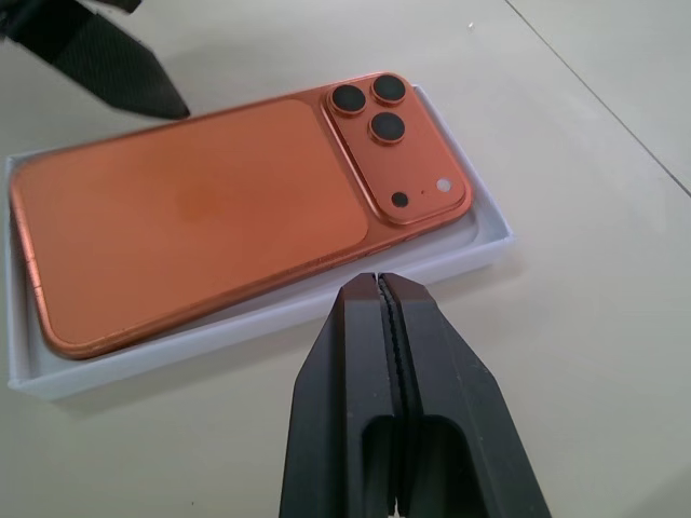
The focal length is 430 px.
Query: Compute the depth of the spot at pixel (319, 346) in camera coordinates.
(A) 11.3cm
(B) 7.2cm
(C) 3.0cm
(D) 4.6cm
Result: (B)
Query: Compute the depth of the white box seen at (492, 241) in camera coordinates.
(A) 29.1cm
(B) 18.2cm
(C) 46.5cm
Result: (B)
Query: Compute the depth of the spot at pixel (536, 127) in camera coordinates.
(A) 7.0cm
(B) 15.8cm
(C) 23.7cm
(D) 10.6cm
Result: (C)
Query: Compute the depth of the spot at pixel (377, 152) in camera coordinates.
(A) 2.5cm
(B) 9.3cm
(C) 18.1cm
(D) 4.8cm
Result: (C)
